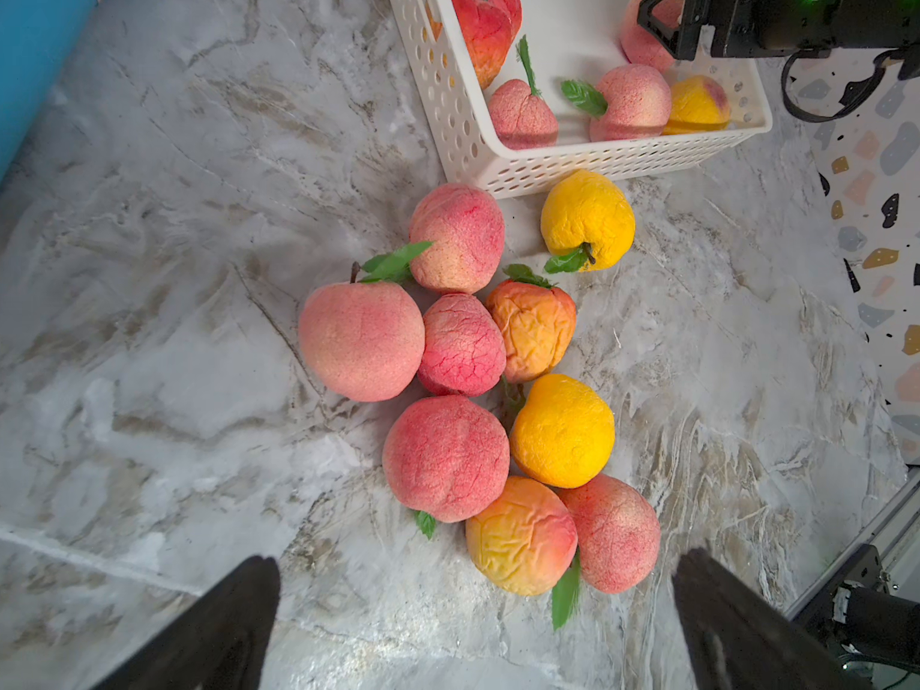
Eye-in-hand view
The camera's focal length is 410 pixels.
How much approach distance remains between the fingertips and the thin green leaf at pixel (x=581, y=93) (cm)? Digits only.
36.2
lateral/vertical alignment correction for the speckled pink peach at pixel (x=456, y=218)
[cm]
left: 1.2 / up: 4.2
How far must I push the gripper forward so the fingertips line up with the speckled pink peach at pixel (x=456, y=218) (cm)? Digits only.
18.3
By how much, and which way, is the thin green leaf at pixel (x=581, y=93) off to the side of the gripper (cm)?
right: 9.5
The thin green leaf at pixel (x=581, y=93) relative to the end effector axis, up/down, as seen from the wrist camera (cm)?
up: 11.2
